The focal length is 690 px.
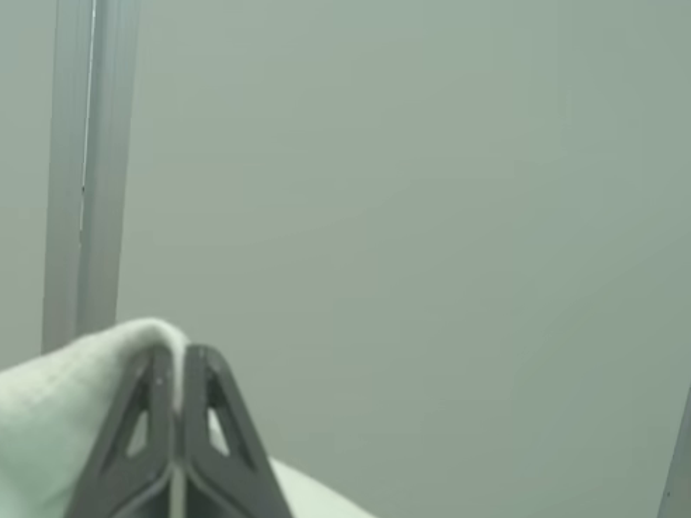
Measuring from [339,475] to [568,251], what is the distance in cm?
43.3

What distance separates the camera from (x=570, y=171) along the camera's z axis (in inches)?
39.44

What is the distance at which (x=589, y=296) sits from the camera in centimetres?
106.4

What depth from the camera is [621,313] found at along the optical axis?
43.81 inches

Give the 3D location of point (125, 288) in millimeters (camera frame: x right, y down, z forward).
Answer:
(-208, 26, 642)

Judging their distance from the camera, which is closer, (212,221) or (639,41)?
(212,221)

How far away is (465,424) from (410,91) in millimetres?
432

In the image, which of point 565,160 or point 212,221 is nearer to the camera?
point 212,221

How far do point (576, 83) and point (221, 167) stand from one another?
1.660 ft

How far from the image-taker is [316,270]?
2.556 ft

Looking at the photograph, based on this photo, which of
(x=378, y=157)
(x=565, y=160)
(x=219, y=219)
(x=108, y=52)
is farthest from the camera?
(x=565, y=160)

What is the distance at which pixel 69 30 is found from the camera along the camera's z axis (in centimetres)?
58.1

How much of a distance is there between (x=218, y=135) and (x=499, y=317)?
0.464 meters

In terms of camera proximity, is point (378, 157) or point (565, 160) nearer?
point (378, 157)

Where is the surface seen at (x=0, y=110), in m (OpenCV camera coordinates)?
(-0.286, -0.131, 0.546)

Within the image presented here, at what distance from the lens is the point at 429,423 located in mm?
917

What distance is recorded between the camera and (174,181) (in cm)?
66.3

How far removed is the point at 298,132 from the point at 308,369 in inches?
10.25

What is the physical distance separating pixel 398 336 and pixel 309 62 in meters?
0.334

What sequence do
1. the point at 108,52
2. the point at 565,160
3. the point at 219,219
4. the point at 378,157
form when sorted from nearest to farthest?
the point at 108,52 < the point at 219,219 < the point at 378,157 < the point at 565,160

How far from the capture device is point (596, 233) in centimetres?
104.9

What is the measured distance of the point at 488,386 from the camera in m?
0.971

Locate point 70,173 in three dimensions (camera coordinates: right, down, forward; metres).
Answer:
(-0.242, -0.081, 0.593)
